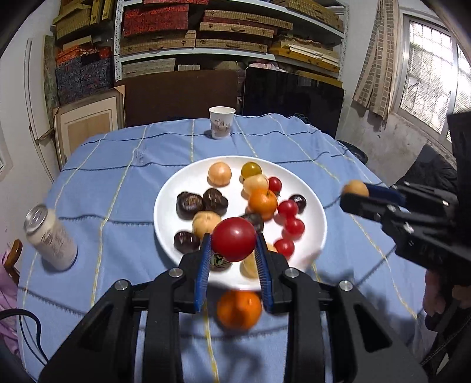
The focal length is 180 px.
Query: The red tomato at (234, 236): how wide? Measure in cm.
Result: Roughly 2.9 centimetres.
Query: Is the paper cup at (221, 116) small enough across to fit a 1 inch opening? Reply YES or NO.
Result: NO.
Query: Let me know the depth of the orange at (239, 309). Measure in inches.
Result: Roughly 5.9 inches.
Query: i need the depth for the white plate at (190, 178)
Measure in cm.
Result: Roughly 31.1 centimetres.
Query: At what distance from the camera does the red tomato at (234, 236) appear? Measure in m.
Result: Roughly 0.108 metres.
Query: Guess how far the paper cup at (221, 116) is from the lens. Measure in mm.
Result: Roughly 442 millimetres.
